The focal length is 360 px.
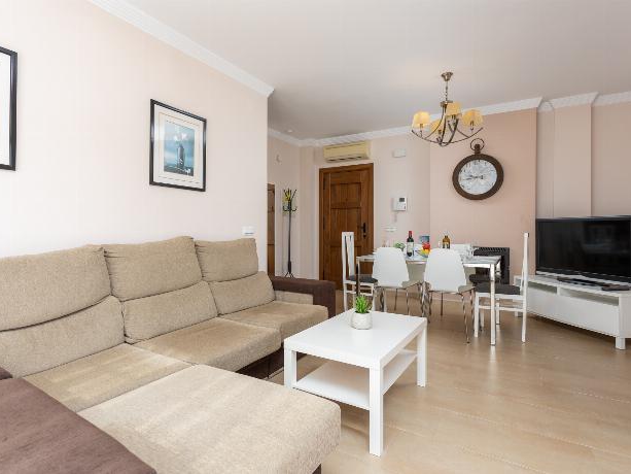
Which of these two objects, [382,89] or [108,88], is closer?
[108,88]

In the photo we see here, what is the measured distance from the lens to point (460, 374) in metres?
2.68

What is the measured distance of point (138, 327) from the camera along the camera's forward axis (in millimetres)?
2035

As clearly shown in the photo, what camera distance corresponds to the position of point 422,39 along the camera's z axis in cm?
309

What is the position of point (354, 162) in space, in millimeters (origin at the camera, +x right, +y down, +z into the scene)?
(651, -1262, 6115)

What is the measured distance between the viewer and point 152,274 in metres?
2.25

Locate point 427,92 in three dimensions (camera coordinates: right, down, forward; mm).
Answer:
(1315, -1705, 4300)

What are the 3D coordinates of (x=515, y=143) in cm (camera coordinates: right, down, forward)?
(255, -120, 473)

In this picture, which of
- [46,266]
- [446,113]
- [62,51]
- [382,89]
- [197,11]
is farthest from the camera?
[382,89]

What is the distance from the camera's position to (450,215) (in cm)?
514

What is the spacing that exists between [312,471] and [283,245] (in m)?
5.08

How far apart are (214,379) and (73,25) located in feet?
7.74

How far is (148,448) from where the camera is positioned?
40.4 inches

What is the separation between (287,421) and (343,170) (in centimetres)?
535

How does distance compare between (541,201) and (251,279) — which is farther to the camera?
(541,201)

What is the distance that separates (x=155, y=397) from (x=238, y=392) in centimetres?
31

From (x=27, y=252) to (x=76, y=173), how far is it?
0.57 meters

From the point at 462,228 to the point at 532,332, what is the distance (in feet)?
5.51

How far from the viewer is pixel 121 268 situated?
6.96 ft

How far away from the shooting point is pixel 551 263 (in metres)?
4.26

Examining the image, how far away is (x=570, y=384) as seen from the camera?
255cm

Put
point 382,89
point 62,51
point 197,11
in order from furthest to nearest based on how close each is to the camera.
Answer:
1. point 382,89
2. point 197,11
3. point 62,51
